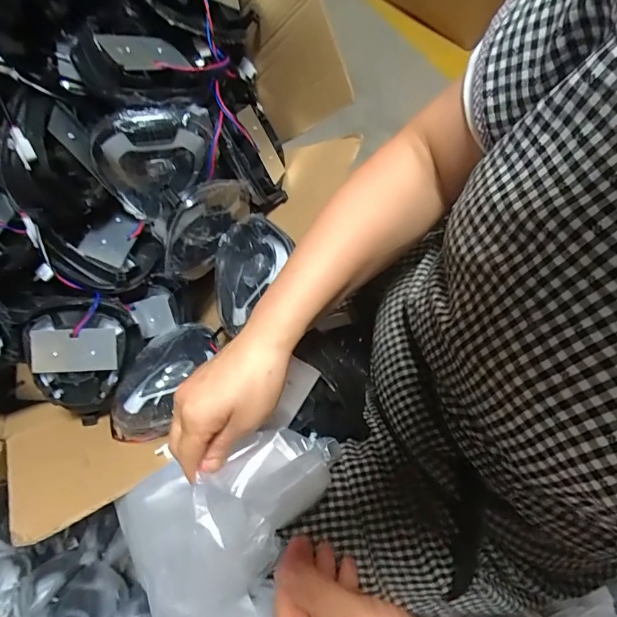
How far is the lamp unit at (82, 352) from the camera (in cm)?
54.8
